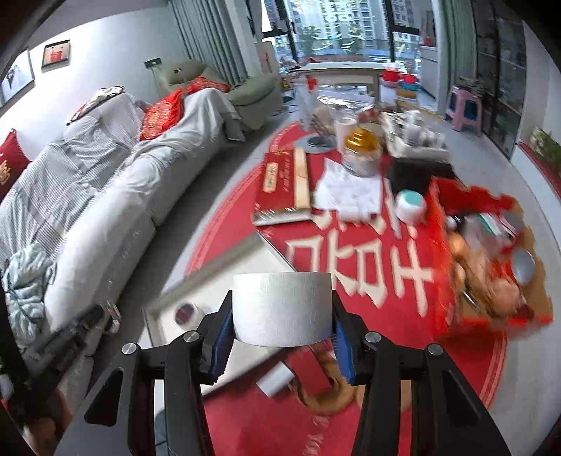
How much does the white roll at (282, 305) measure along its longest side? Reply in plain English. The actual length of the white roll at (282, 305) is close to 4 cm.
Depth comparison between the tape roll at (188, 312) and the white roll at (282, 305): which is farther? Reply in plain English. Of the two, the tape roll at (188, 312) and the white roll at (282, 305), the farther is the tape roll.
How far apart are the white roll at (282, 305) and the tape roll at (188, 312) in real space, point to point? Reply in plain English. Measured in 3D, the distance from the white roll at (282, 305) to the tape roll at (188, 312) is 32 cm.
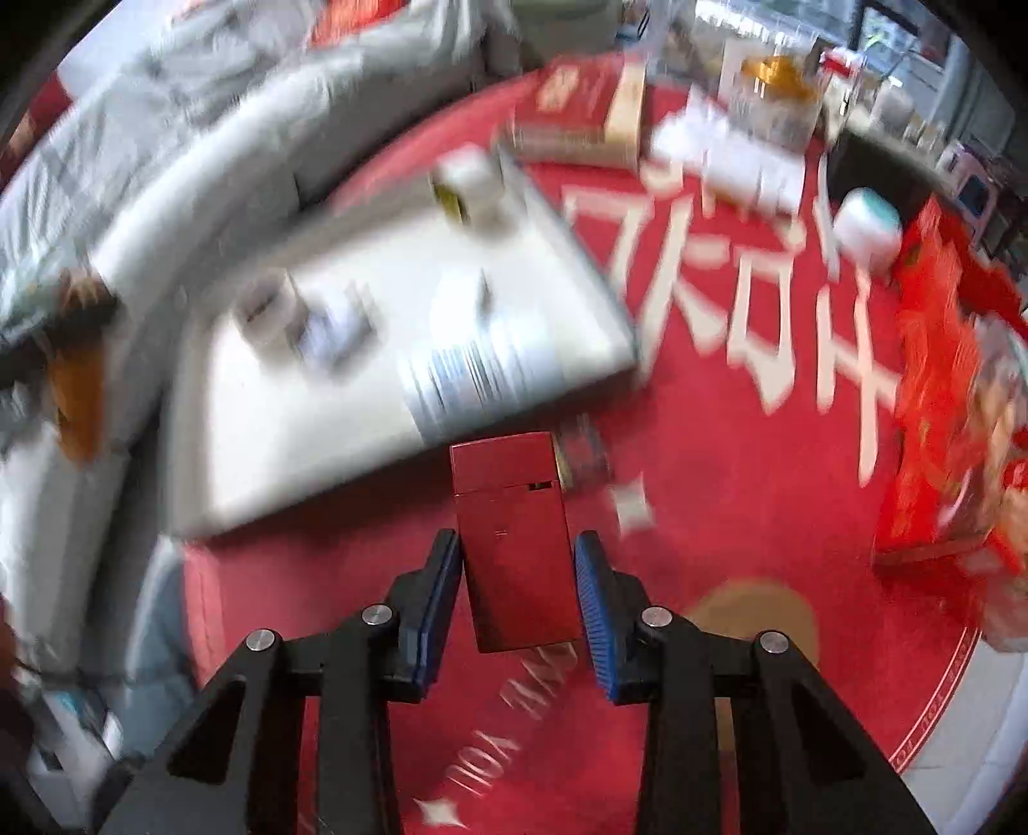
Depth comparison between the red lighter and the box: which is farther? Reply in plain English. Of the two, the red lighter and the box, the farther is the box.
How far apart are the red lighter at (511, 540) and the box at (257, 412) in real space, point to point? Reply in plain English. Measured in 3D, the distance from the red lighter to the box is 21 cm.
